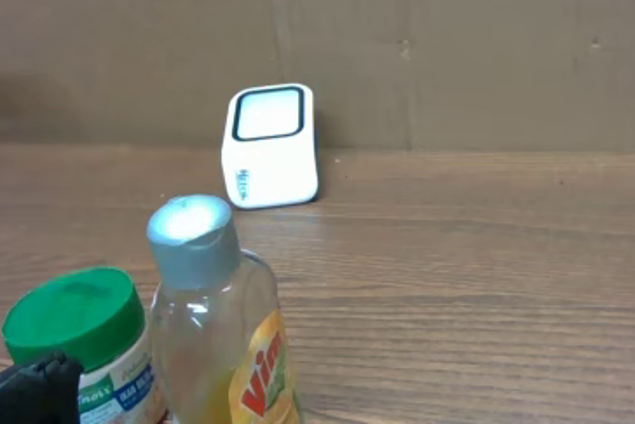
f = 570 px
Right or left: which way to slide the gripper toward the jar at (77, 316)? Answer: left
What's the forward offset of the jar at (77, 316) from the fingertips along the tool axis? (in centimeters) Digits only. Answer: 16.0
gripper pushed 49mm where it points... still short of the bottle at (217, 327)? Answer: Yes
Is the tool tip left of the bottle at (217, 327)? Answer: No
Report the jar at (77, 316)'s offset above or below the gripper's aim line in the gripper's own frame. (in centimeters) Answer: down: 11.6
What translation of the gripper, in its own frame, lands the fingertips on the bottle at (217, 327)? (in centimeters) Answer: left: 6.0, down: 6.9, forward: 9.7
